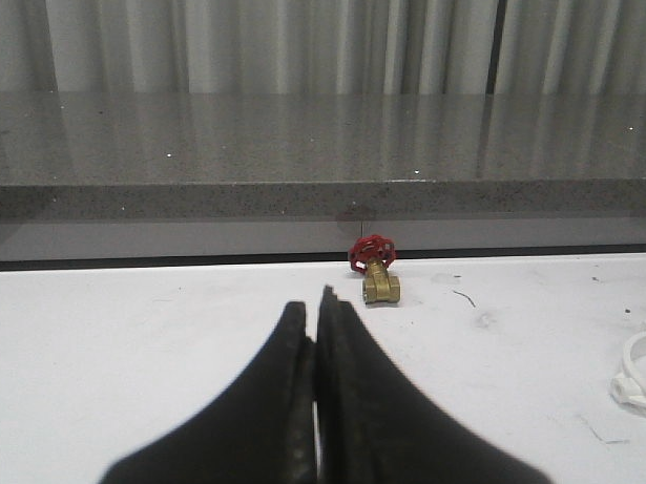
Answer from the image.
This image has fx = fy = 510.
Along the viewing direction, how far away is the point at 14,97?
Options: 101.4 centimetres | 201.6 centimetres | 400.6 centimetres
Answer: 101.4 centimetres
Camera distance of the point at 56,58?
Options: 322.2 centimetres | 105.2 centimetres | 60.1 centimetres | 184.1 centimetres
Answer: 105.2 centimetres
Let me know the depth of the point at 503,361.
Options: 78.9 centimetres | 42.8 centimetres | 145.6 centimetres
Answer: 42.8 centimetres
From the camera's point of view, is the point at 356,466 or the point at 399,264 farther away?
Options: the point at 356,466 | the point at 399,264
Answer: the point at 399,264
Give me the range from the camera to the point at 241,91.
Options: 61.4 centimetres | 118.2 centimetres
Answer: 118.2 centimetres
